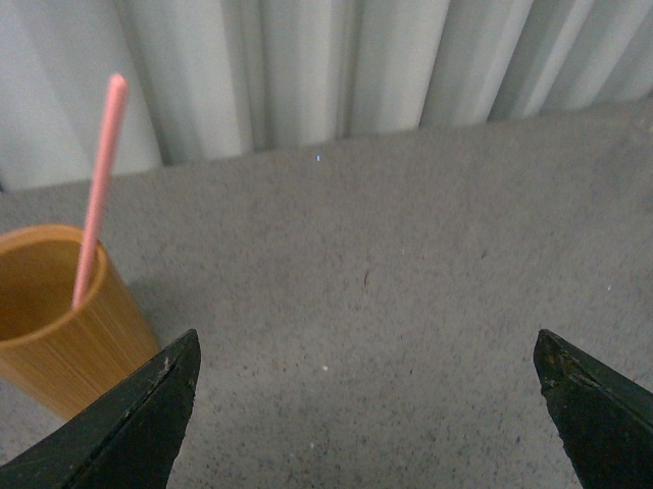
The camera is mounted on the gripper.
(1) Which gripper side, right or left, should face away from the cup @ [64, 356] for a sideways push, as the camera sees it?
Solution: right
(2) In a coordinate system for this image where y increases upward, would the pink chopstick @ [116, 91] get a higher y value than the cup @ [64, 356]?
Solution: yes
(3) Which direction in the picture, left or right, would the cup @ [64, 356] travel if it were pushed directly away from the gripper?
Solution: left
